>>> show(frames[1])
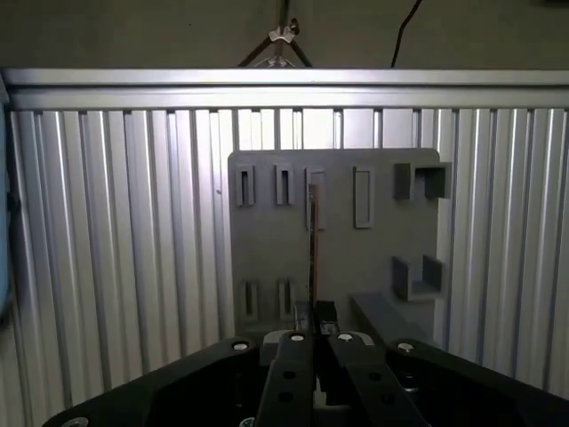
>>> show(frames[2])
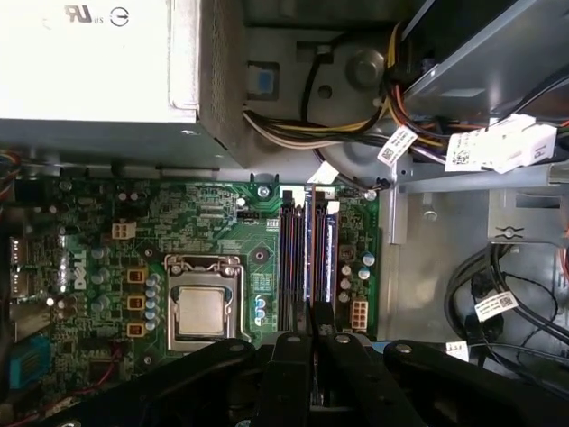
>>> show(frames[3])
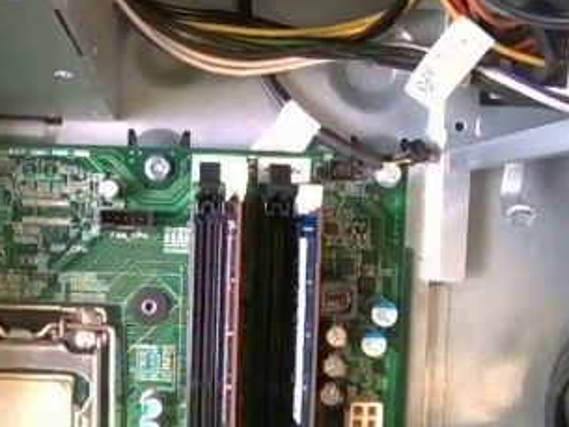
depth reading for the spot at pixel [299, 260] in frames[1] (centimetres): 34
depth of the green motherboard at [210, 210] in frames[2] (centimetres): 24
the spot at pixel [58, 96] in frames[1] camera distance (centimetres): 32
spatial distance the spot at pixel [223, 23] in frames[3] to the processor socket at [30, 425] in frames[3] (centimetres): 14
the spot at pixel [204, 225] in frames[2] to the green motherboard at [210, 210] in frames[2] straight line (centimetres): 1
